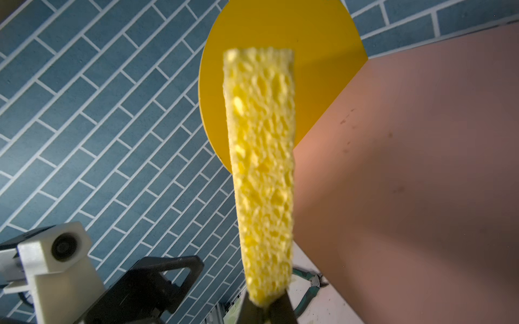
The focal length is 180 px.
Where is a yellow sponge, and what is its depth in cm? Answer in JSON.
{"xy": [258, 74], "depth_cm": 4.4}
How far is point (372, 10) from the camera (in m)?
0.30
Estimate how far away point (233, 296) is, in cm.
72.8
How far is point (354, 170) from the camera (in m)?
0.13
